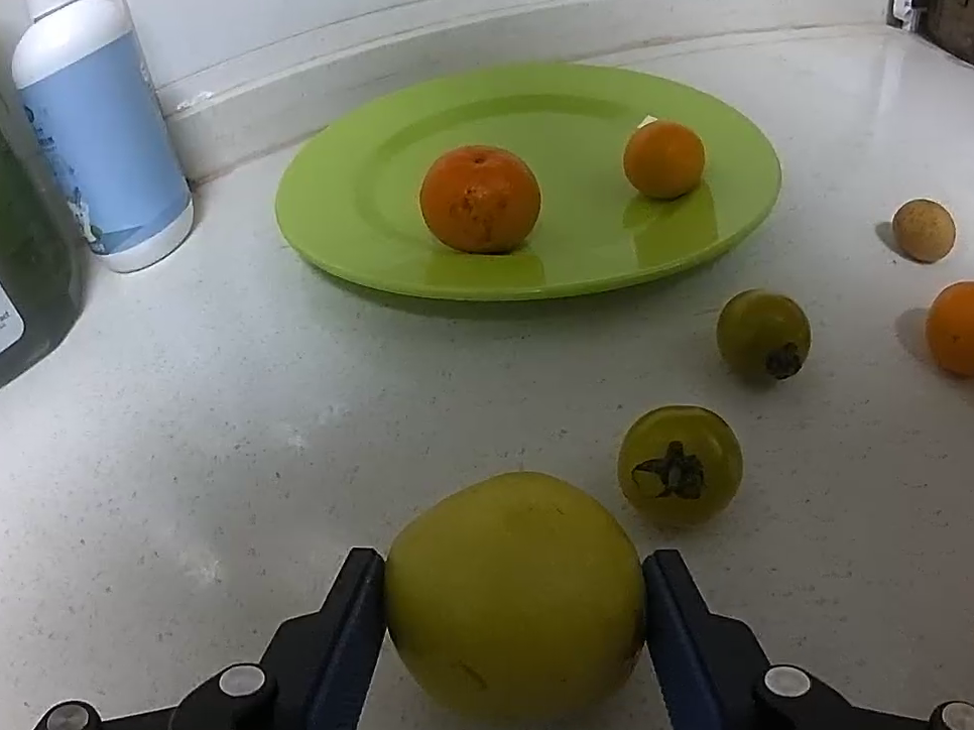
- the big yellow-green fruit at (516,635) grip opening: 4.5 cm
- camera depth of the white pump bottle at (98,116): 19.9 cm
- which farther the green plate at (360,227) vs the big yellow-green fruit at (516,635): the green plate
